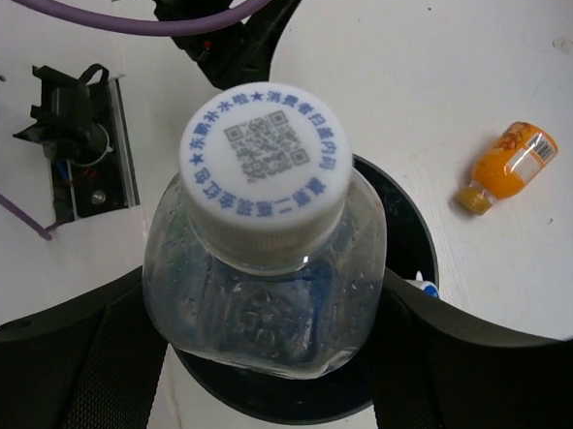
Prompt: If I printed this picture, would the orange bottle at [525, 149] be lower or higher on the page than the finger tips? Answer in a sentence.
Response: The orange bottle at [525, 149] is higher in the picture.

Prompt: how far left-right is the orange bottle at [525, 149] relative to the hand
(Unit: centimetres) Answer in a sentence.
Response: For the fingers to line up with the orange bottle at [525, 149], the hand should shift 29.1 cm to the right.

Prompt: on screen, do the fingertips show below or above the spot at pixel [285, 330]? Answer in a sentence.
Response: In the image, the fingertips are above the spot at pixel [285, 330].

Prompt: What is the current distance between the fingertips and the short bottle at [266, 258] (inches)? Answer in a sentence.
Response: Measured at the fingertips, my distance to the short bottle at [266, 258] is 2.7 in.

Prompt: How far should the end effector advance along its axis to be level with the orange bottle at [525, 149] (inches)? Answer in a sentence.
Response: Depth-wise, along the approach, the orange bottle at [525, 149] lies in front of the fingers by 10.3 in.

